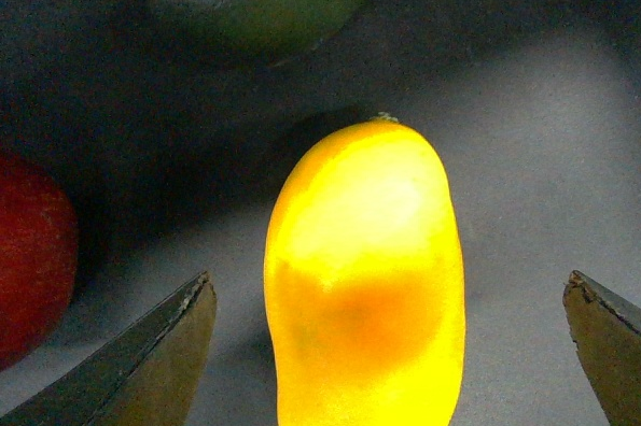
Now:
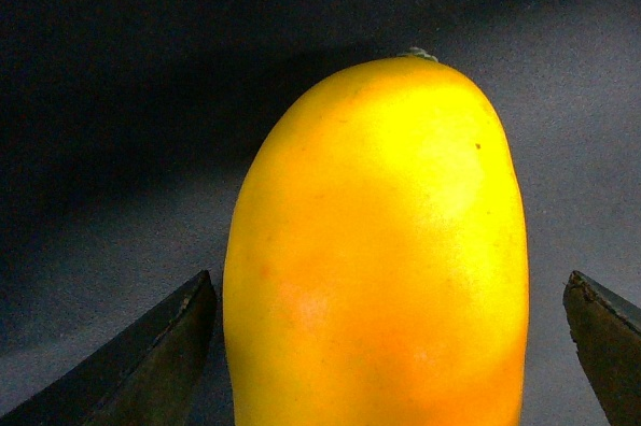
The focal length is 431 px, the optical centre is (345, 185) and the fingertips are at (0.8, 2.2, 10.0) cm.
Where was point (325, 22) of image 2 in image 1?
[325, 92]
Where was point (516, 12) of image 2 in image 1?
[467, 69]
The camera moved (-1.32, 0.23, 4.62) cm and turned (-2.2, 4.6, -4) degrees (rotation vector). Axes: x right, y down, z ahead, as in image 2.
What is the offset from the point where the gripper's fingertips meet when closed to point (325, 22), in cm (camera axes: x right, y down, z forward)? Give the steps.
In image 1: (325, 92)
Lens distortion: small
Without the rotation = (325, 92) rotated by (2.2, -4.6, 4) degrees = (297, 71)
Disparity in y = 71 - 22 = 49 px
Pixels from centre = 71 - 185 = -114 px
Depth = (focal length · move down - pixels from centre · move ahead) / disparity = (431 · 0.23 - (-114) · 4.62) / 49 = (99.13 - (-526.68)) / 49 = 625.81 / 49 = 12.8 cm
Right of the camera = (x - centre x) · depth / focal length = (325 - 345) · 12.8 / 431 = -0.6 cm
Down from the camera = (y - centre y) · depth / focal length = (22 - 185) · 12.8 / 431 = -4.8 cm
Offset = (right, down, depth) - fingertips = (-0.6, -4.8, 12.8) - (0.8, 2.2, 10.0) = (-1.4, -7.0, 2.8) cm
Between the fingers? no
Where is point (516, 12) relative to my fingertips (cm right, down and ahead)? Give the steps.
In image 1: (467, 69)
Lens distortion: small
Without the rotation = (467, 69) rotated by (2.2, -4.6, 4) degrees = (440, 61)
Disparity in x = 440 - 516 = -76 px
Pixels from centre = 440 - 345 = 95 px
Depth = (focal length · move right - pixels from centre · move ahead) / disparity = (431 · (-1.32) - 95 · 4.62) / (-76) = (-568.92 - 438.9) / (-76) = -1007.82 / (-76) = 13.3 cm
Right of the camera = (x - centre x) · depth / focal length = (516 - 345) · 13.3 / 431 = 5.3 cm
Down from the camera = (y - centre y) · depth / focal length = (12 - 185) · 13.3 / 431 = -5.3 cm
Offset = (right, down, depth) - fingertips = (5.3, -5.3, 13.3) - (0.8, 2.2, 10.0) = (4.5, -7.5, 3.3) cm
Between the fingers? no
